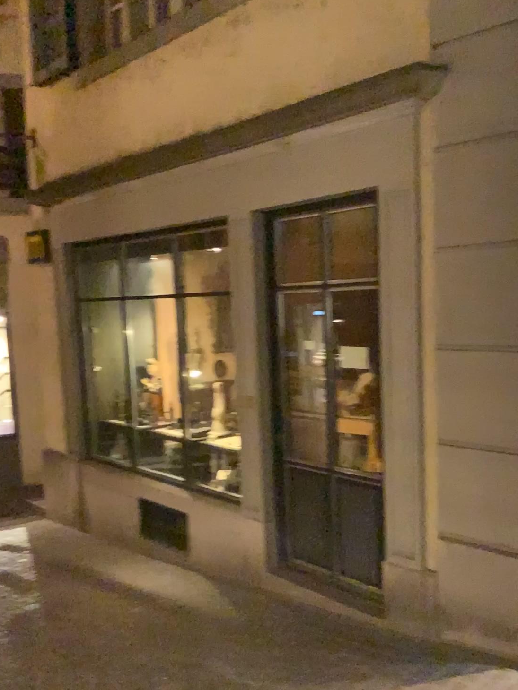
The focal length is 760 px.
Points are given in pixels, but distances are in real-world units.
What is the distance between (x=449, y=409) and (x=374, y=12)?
6.72 feet

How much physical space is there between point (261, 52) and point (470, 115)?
1.65m

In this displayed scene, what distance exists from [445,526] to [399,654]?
67 centimetres

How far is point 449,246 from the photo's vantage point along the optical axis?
12.1 ft

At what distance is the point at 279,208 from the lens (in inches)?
181

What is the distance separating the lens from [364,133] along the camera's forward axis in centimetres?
400

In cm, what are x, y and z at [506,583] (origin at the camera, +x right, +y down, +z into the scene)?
(118, 114, 354)

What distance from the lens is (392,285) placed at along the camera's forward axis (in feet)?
12.9

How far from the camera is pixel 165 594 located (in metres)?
4.93

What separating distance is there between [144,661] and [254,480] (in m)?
1.39

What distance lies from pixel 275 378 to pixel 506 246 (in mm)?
1846

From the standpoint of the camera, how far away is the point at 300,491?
4.75 metres

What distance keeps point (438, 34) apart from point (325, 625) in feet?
10.3

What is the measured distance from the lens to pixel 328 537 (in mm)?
4577

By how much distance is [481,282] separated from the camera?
3.56m

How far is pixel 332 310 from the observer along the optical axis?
444cm

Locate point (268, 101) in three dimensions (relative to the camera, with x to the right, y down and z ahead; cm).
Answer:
(6, -146, 461)

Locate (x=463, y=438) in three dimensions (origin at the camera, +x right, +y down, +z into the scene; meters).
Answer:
(1.00, 0.46, 3.68)
